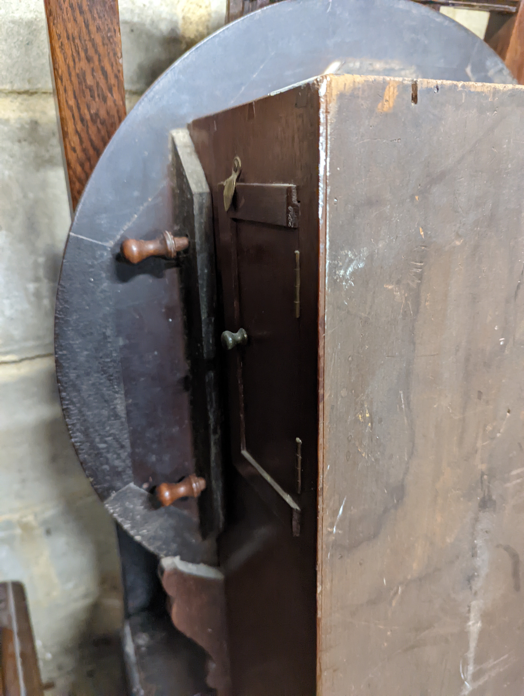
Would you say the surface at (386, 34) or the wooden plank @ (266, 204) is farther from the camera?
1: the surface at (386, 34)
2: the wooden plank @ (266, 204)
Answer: 1
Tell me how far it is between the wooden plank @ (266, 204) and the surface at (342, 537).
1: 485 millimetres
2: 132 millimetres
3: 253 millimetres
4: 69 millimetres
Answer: 1
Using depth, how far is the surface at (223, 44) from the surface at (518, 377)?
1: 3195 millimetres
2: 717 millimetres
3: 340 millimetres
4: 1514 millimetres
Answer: 2
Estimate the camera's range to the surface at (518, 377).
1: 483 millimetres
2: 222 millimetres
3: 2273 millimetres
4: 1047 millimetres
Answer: 4
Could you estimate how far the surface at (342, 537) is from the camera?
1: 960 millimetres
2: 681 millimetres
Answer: 1
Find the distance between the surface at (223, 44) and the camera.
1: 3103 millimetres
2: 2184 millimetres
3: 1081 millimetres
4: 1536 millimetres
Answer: 3
